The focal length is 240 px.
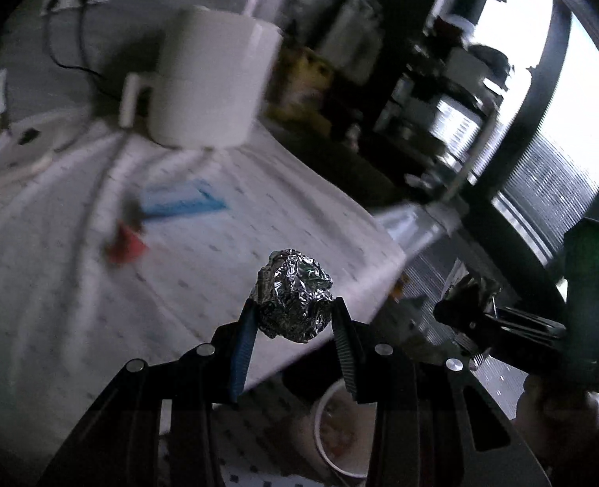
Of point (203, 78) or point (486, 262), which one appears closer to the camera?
point (203, 78)

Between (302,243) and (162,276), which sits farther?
(302,243)

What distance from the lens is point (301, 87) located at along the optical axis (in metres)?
0.598

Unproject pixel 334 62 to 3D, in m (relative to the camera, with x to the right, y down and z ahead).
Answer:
(0.109, -0.542, 0.571)

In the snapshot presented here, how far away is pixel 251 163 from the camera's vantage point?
0.415 meters

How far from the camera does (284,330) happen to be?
0.112m

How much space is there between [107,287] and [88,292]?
0.85 inches

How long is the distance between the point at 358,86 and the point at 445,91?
11.55 inches

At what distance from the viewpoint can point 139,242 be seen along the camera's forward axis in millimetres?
202

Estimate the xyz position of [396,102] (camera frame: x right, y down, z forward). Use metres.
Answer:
(0.331, -0.476, 0.671)

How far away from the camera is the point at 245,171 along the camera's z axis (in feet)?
1.277

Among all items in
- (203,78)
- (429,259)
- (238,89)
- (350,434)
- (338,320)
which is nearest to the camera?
(338,320)

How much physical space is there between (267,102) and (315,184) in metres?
0.407

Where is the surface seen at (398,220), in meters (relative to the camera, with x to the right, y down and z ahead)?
(0.206, -0.048, 0.475)

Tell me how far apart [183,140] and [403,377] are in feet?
1.420

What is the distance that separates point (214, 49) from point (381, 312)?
1.021 m

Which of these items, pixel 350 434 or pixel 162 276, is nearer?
pixel 162 276

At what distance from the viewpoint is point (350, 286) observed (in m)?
0.289

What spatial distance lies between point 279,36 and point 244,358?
46.0cm

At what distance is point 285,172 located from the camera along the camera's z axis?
422mm

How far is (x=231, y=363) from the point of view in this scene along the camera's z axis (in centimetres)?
7.2

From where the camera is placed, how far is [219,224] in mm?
281

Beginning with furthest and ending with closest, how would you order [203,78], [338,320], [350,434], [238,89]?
[350,434] → [238,89] → [203,78] → [338,320]
